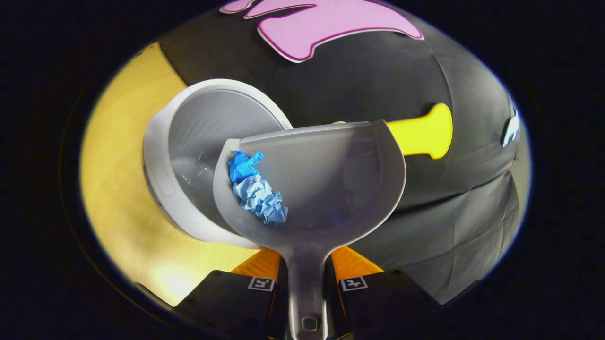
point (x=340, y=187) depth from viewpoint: 16.5 centimeters
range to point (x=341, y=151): 17.1 centimeters
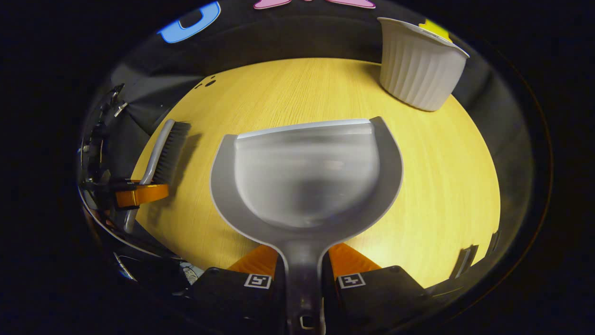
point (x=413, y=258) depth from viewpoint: 11.6 centimeters
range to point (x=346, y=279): 6.0 centimeters
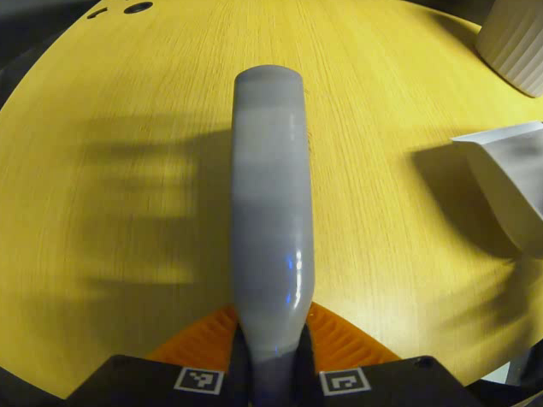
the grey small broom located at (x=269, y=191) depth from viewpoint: 11.0 centimeters
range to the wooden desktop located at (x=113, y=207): 18.4 centimeters
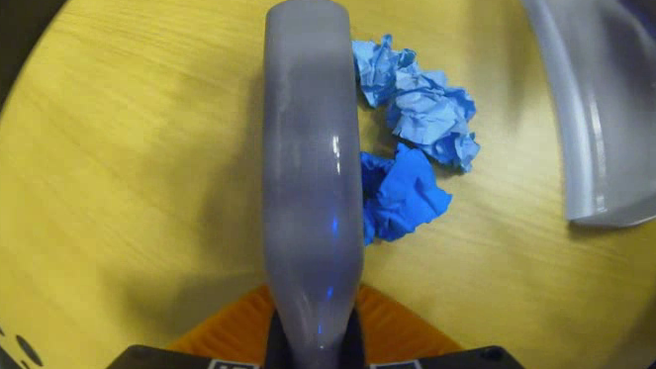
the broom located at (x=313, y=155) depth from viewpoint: 10.8 centimeters
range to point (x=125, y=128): 16.5 centimeters
